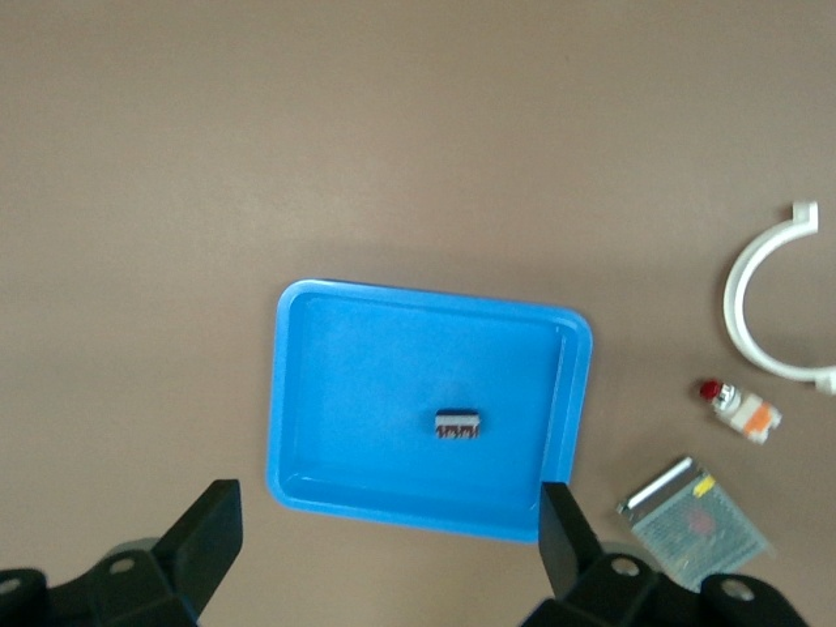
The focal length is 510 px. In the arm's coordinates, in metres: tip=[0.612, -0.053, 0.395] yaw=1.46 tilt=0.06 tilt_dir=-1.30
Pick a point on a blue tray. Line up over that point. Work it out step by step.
Blue tray: at (372, 358)
Spot straight below the gripper: (433, 335)
Gap right in the image ≈ -0.068 m
Gap up in the image ≈ -0.027 m
Image right, in the arm's axes = (cos(yaw), sin(yaw)) = (cos(1.46), sin(1.46)) = (0.111, 0.994)
Image up, in the arm's axes = (-sin(yaw), cos(yaw)) = (-0.994, 0.111)
Move = gap right × image right + gap up × image up = -0.068 × (0.111, 0.994) + (-0.027) × (-0.994, 0.111) = (0.019, -0.071) m
Target = tip + move = (0.612, -0.053) + (0.019, -0.071) = (0.631, -0.124) m
Length of the move = √(0.019² + (-0.071)²) = 0.073 m
Lined up to begin with (within 0.02 m)? 0.073 ≥ 0.02, so no
